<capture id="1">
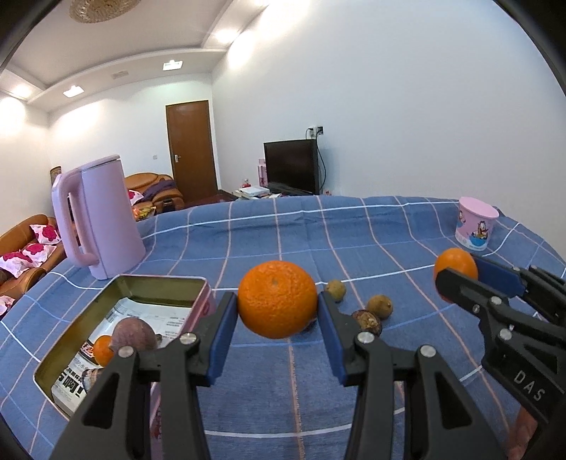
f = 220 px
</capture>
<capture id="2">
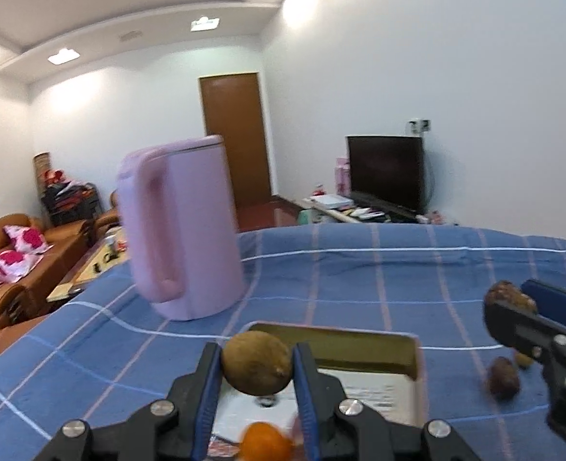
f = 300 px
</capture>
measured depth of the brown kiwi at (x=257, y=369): 9.9 cm
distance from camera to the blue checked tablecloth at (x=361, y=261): 40.5 cm
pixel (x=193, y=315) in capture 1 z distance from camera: 17.4 cm
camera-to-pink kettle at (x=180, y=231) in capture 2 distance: 31.4 cm
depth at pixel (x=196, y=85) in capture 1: 328.6 cm
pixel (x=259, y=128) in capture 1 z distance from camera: 235.3 cm
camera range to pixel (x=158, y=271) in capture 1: 32.3 cm
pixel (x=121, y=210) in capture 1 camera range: 32.2 cm
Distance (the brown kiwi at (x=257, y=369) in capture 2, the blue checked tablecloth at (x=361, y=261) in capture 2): 32.8 cm
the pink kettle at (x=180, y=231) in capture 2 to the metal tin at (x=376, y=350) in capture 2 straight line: 23.4 cm
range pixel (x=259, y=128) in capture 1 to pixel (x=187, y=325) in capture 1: 262.4 cm
